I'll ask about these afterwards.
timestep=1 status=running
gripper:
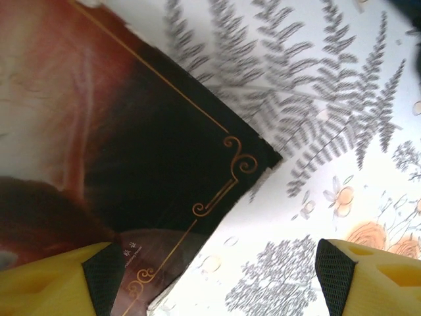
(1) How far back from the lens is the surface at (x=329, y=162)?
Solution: 131 mm
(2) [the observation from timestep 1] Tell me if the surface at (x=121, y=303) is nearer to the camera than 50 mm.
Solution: No
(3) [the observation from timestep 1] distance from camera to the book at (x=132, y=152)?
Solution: 85 mm
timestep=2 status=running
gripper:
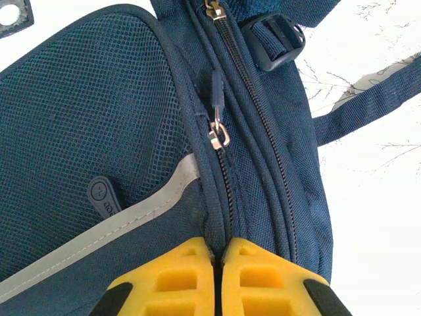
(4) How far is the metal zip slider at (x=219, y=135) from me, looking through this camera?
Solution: 93 mm
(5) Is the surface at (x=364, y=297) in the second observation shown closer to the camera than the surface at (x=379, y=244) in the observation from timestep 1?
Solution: No
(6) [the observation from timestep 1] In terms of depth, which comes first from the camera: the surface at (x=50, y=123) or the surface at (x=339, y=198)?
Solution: The surface at (x=50, y=123)
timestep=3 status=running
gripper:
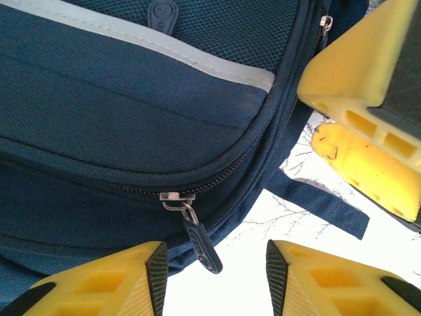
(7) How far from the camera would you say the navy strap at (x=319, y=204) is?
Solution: 237 mm
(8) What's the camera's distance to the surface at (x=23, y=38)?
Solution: 98 mm
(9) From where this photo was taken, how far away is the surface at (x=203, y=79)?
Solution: 103 mm
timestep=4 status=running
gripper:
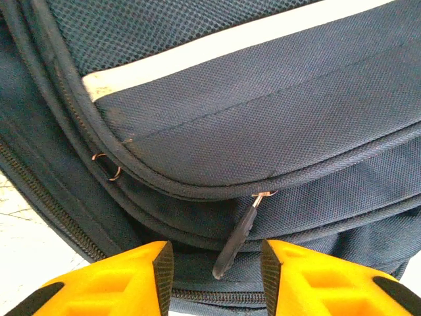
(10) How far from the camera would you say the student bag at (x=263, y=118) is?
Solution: 93 mm
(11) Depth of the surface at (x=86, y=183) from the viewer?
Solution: 114 mm
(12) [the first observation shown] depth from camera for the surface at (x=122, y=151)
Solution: 84 mm
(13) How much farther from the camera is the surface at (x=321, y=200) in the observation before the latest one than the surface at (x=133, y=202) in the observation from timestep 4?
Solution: 127 mm
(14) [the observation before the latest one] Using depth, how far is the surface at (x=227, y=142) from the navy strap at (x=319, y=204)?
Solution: 173 mm
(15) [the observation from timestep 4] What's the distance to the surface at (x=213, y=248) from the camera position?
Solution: 108 mm
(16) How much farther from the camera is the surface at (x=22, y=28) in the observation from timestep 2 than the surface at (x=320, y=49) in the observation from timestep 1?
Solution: 121 mm
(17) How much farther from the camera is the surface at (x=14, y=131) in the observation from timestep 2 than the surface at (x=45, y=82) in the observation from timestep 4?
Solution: 26 mm
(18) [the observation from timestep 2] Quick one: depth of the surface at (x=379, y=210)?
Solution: 207 mm
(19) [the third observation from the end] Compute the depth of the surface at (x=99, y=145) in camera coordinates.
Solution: 117 mm
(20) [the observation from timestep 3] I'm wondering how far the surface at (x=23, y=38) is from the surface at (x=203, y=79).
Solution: 72 mm
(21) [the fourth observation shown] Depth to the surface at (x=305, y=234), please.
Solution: 98 mm
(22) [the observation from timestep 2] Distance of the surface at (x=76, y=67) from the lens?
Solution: 121 mm
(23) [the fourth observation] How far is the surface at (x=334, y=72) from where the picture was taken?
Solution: 98 mm
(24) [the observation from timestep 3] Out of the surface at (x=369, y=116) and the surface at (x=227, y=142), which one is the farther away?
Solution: The surface at (x=227, y=142)
